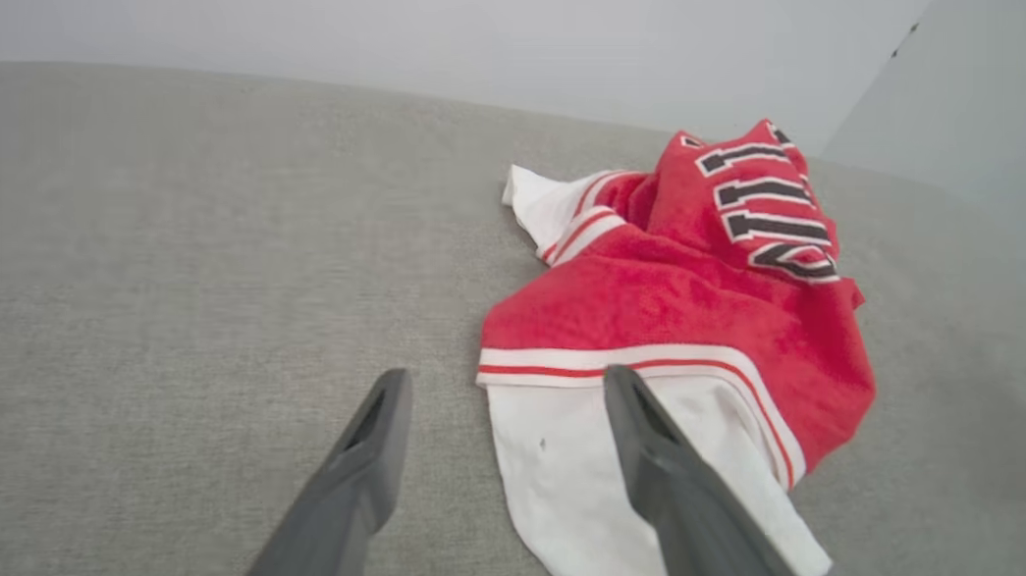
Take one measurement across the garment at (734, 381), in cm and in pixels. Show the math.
True size ≈ 15.3 cm
Opposite edges: (493, 430), (865, 355)
Apparent size = √((865 - 493)² + (430 - 355)²) = 379 px
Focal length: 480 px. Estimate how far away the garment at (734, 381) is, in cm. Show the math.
Depth = focal length · true size / apparent size = 480 · 15.3 / 379 = 19.4 cm
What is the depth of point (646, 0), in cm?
52.3
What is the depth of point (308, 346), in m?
0.21
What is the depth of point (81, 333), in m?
0.20
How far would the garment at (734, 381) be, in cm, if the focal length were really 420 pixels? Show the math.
Depth = focal length · true size / apparent size = 420 · 15.3 / 379 = 17.0 cm
